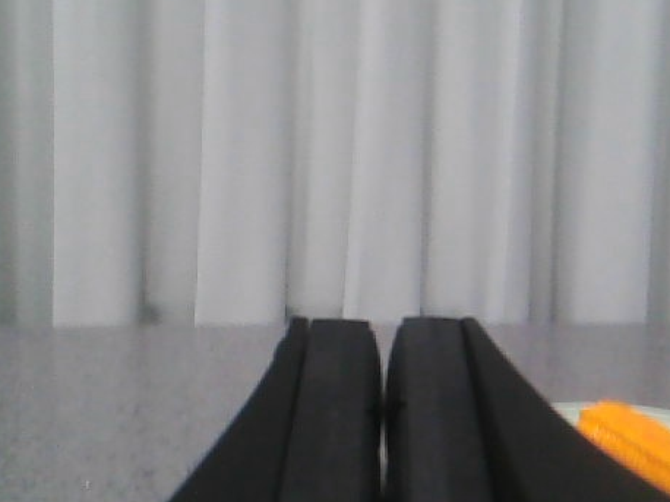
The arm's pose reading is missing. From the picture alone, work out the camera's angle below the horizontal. about 9 degrees
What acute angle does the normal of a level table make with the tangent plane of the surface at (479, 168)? about 1 degree
